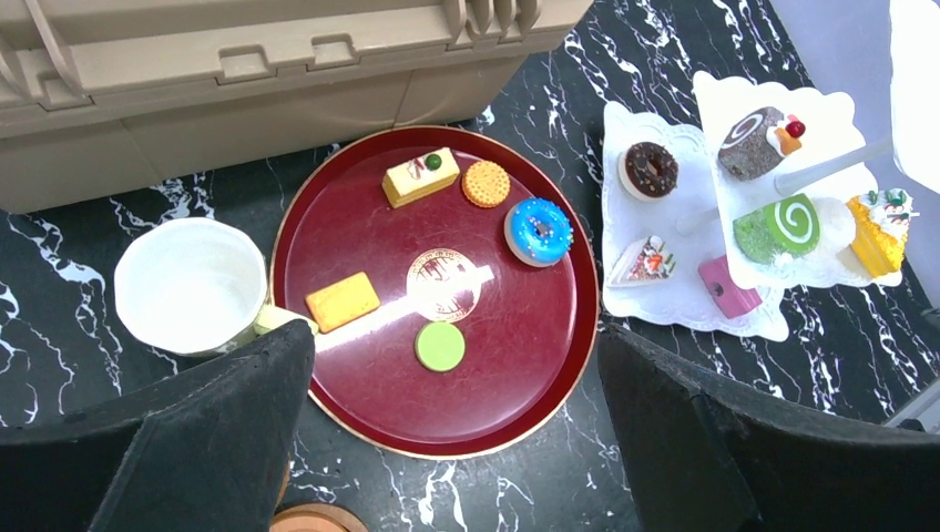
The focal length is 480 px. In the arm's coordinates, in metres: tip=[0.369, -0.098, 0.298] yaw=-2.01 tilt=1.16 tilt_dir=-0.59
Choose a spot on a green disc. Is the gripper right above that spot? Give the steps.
Green disc: pixel (439, 344)
Where the gripper would land: (351, 372)
Error right in the image ≈ 0.074 m
Error up in the image ≈ 0.026 m
Image right, in the arm's axes = (cos(yaw), sin(yaw)) = (cos(-2.01), sin(-2.01)) = (-0.425, -0.905)
Image up, in the arm's axes = (-sin(yaw), cos(yaw)) = (0.905, -0.425)
Move = error right × image right + error up × image up = 0.074 × (-0.425, -0.905) + 0.026 × (0.905, -0.425) = (-0.008, -0.078) m
New position = tip + move = (0.369, -0.098) + (-0.008, -0.078) = (0.361, -0.176) m
Length of the move = √((-0.008)² + (-0.078)²) = 0.078 m
Lined up (within 0.02 m)? 0.078 ≥ 0.02, so no
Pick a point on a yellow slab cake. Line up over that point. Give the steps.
Yellow slab cake: pixel (882, 210)
Where the gripper would land: (351, 372)
Error right in the image ≈ 0.415 m
Error up in the image ≈ 0.132 m
Image right, in the arm's axes = (cos(yaw), sin(yaw)) = (cos(-2.01), sin(-2.01)) = (-0.425, -0.905)
Image up, in the arm's axes = (-sin(yaw), cos(yaw)) = (0.905, -0.425)
Move = error right × image right + error up × image up = 0.415 × (-0.425, -0.905) + 0.132 × (0.905, -0.425) = (-0.057, -0.432) m
New position = tip + move = (0.369, -0.098) + (-0.057, -0.432) = (0.312, -0.530) m
Length of the move = √((-0.057)² + (-0.432)²) = 0.436 m
Already lined up (within 0.02 m)? 0.436 ≥ 0.02, so no
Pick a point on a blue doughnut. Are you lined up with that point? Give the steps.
Blue doughnut: pixel (540, 233)
Where the gripper would land: (351, 372)
Error right in the image ≈ 0.168 m
Error up in the image ≈ 0.133 m
Image right, in the arm's axes = (cos(yaw), sin(yaw)) = (cos(-2.01), sin(-2.01)) = (-0.425, -0.905)
Image up, in the arm's axes = (-sin(yaw), cos(yaw)) = (0.905, -0.425)
Move = error right × image right + error up × image up = 0.168 × (-0.425, -0.905) + 0.133 × (0.905, -0.425) = (0.049, -0.209) m
New position = tip + move = (0.369, -0.098) + (0.049, -0.209) = (0.418, -0.307) m
Length of the move = √(0.049² + (-0.209)²) = 0.215 m
Lined up (within 0.02 m)? 0.215 ≥ 0.02, so no
